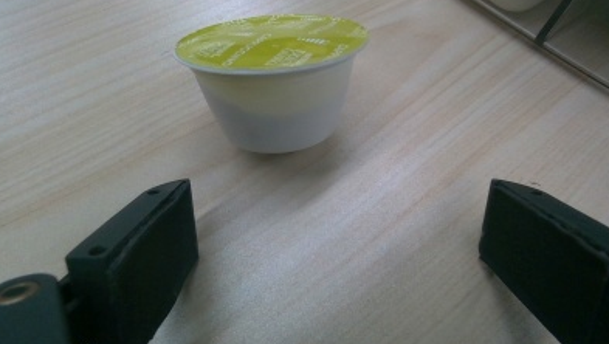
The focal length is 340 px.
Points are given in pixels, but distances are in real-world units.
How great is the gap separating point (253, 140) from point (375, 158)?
4.3cm

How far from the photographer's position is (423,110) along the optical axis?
0.126 m

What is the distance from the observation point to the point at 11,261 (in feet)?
0.323

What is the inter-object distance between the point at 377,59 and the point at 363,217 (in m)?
0.070

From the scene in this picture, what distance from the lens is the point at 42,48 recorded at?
5.52 inches

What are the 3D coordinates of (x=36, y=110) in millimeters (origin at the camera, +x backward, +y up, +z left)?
(-125, 23, 101)

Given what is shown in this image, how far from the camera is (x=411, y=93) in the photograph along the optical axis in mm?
130

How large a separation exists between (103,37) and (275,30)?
92 millimetres

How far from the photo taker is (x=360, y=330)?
0.296ft

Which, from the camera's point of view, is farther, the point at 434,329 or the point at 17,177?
the point at 17,177

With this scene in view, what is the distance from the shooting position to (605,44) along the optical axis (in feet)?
0.457

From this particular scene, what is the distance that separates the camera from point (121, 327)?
0.059m

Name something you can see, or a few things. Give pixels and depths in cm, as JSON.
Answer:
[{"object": "yellow-lidded capsule", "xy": [275, 82], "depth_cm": 8.2}]

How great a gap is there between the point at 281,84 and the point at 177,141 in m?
0.055

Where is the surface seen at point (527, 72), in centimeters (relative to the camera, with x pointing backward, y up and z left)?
(-13.5, 4.0, -9.0)

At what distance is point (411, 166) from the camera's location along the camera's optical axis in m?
0.114

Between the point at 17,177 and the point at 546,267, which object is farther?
the point at 17,177

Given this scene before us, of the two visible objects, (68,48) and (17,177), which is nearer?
(17,177)
